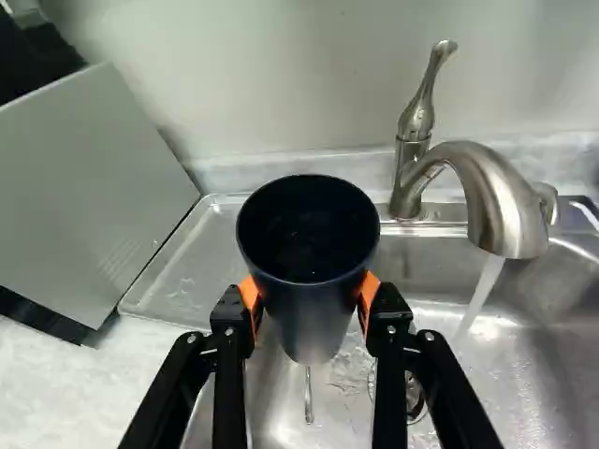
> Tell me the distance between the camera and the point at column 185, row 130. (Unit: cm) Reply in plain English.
It's roughly 51.1 centimeters from the lens.
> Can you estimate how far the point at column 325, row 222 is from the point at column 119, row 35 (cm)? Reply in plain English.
About 55.7 centimeters.
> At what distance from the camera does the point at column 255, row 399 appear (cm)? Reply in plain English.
Depth: 41.1 centimeters.
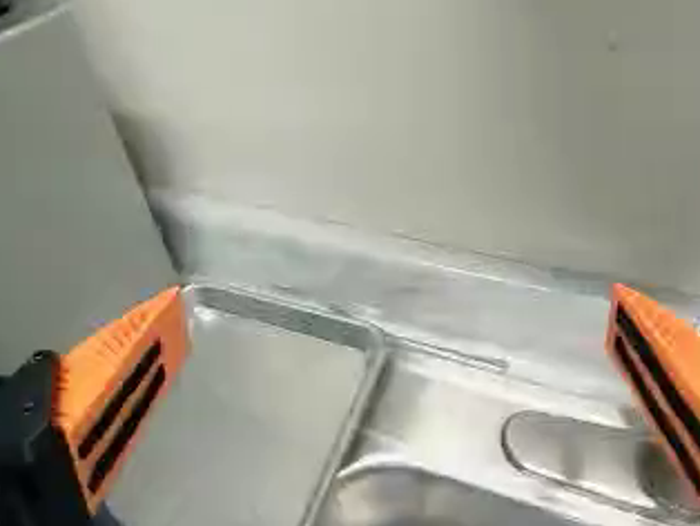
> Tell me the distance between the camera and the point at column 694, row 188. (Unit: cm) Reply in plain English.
It's roughly 35.8 centimeters from the lens.
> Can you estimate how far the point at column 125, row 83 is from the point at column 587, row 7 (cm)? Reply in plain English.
About 41.1 centimeters.
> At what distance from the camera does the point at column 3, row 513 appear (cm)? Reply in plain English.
Depth: 11.4 centimeters.
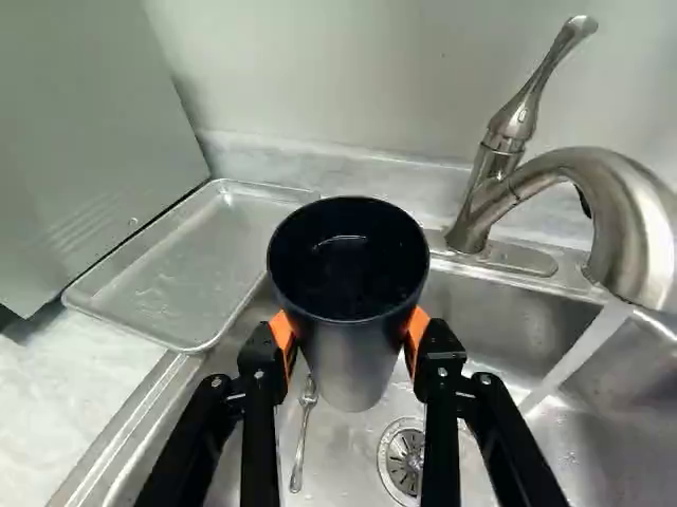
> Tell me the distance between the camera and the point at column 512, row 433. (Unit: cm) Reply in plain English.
It's roughly 9.5 centimeters from the lens.
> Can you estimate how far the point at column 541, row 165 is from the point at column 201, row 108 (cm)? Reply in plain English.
About 54.9 centimeters.
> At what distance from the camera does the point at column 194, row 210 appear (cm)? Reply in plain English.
Depth: 45.9 centimeters.
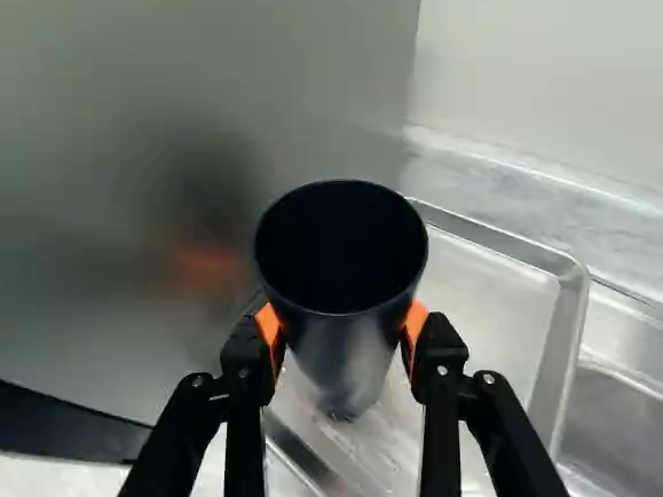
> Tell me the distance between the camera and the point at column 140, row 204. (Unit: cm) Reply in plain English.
It's roughly 11.2 centimeters from the lens.
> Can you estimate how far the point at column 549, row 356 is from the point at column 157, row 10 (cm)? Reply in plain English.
About 34.5 centimeters.
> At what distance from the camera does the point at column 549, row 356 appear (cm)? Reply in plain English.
Depth: 24.0 centimeters.
